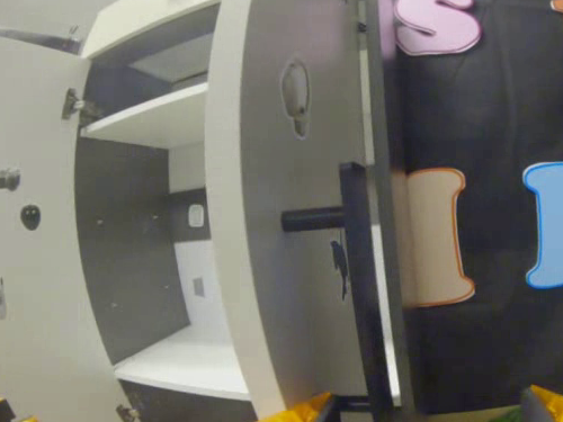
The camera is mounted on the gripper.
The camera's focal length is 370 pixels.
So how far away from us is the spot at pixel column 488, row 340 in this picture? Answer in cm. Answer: 55.1 centimeters
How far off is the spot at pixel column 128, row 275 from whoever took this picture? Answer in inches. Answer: 23.9 inches
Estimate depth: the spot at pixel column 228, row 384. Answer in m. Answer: 0.431 meters
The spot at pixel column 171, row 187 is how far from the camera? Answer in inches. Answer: 29.3 inches
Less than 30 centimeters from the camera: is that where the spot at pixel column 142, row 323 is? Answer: No
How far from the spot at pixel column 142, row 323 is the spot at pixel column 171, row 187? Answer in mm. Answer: 309 millimeters
